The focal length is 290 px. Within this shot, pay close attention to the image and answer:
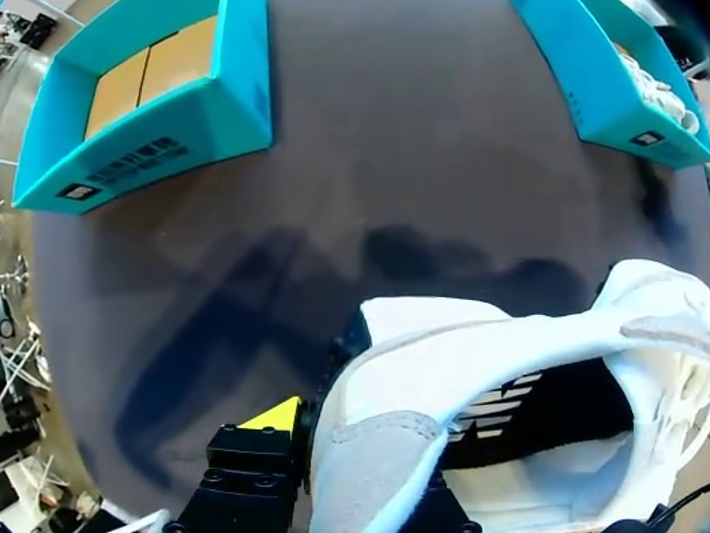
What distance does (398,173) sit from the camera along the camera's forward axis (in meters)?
0.290

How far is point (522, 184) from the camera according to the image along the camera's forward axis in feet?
0.935

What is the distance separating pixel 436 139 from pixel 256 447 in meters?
0.316

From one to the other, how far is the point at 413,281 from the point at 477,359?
8.39 inches

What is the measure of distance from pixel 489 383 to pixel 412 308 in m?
0.052

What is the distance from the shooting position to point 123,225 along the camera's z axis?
30.1cm

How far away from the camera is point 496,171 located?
286mm

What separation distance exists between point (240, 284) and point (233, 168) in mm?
134

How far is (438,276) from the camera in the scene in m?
0.290

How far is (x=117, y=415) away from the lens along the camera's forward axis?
30.7cm

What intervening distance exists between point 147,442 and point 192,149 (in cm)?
43.8

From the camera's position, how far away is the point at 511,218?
0.286 meters

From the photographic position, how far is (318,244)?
11.54 inches

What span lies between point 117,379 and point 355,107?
506 mm

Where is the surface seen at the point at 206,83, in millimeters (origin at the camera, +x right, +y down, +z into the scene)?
(-100, -134, 155)

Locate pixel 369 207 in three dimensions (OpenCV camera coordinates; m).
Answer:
(0.016, -0.060, 0.291)

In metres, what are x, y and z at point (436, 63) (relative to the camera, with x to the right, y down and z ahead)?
(0.109, -0.255, 0.286)

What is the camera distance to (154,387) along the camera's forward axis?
0.303 meters
